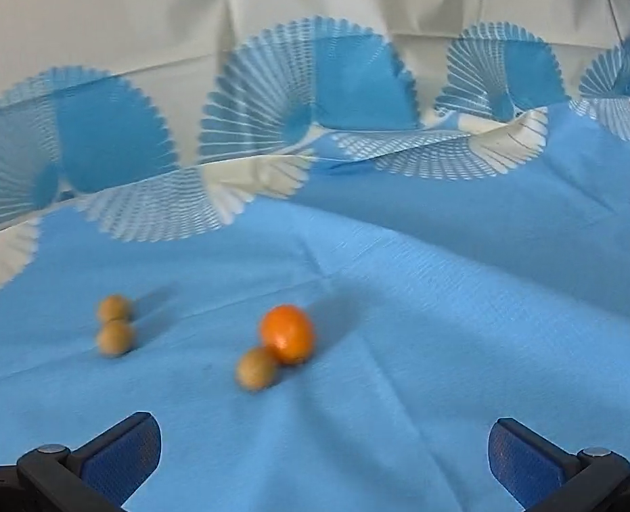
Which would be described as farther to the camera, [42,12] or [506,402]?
[42,12]

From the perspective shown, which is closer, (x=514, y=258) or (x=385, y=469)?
(x=385, y=469)

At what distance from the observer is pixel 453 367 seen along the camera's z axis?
1.020ft

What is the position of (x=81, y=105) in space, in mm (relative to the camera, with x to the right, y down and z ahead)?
(-250, -167, 491)

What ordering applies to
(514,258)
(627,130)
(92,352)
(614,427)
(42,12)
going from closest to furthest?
(614,427) < (92,352) < (514,258) < (42,12) < (627,130)

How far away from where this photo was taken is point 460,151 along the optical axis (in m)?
0.54

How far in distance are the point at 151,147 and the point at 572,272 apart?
44.0 centimetres

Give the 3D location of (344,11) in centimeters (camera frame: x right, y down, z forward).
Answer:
(3.2, -27.6, 52.4)

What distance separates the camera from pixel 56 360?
1.139 feet

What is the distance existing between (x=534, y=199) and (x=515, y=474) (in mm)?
410

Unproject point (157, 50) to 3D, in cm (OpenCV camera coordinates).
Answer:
(-17.0, -22.5, 50.0)

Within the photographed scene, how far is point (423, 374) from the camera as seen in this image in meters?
0.31

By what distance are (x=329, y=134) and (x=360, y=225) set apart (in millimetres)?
196

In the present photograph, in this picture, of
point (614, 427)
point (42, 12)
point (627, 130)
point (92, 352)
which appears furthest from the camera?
point (627, 130)

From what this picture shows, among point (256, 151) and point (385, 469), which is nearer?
point (385, 469)

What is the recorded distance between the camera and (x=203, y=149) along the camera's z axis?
1.808 feet

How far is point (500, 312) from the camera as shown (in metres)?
0.33

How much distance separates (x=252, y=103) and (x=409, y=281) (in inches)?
11.75

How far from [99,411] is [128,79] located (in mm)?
357

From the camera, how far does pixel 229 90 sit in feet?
1.77

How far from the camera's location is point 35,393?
32.2 centimetres

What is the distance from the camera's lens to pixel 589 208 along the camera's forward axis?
0.44 meters

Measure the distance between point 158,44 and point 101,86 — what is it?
0.245 feet
